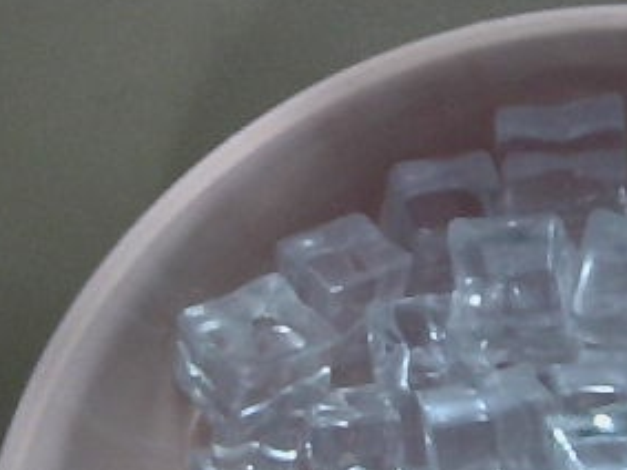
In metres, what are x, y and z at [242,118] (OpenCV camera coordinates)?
(-0.017, -0.028, 0.251)

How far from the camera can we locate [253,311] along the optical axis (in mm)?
205

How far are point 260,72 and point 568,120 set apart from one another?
3.53 inches

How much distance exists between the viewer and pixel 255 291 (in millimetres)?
205

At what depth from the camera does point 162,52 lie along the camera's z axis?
252 millimetres

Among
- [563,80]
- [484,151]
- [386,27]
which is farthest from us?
[386,27]

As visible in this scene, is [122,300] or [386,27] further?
[386,27]

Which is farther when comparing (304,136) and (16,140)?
(16,140)

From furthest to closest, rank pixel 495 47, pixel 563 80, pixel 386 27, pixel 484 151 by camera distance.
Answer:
pixel 386 27 > pixel 484 151 > pixel 563 80 > pixel 495 47

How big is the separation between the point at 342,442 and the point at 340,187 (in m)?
0.052

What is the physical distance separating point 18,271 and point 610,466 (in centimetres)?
15.0

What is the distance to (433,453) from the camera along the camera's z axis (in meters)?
0.199

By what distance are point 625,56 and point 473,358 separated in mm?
64

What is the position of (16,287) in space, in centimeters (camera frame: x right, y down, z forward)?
(-7.3, 1.3, 26.0)

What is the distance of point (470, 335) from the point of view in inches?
7.50

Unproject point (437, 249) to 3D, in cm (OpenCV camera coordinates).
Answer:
(2.4, 0.3, 19.8)

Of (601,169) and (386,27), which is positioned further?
(386,27)

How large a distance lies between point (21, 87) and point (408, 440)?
12.9 centimetres

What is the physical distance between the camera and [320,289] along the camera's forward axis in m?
0.208

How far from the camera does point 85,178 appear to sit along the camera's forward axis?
256 mm

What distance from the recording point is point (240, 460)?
0.698 feet

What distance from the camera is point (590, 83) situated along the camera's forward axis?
0.174 m

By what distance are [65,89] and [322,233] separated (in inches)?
3.28
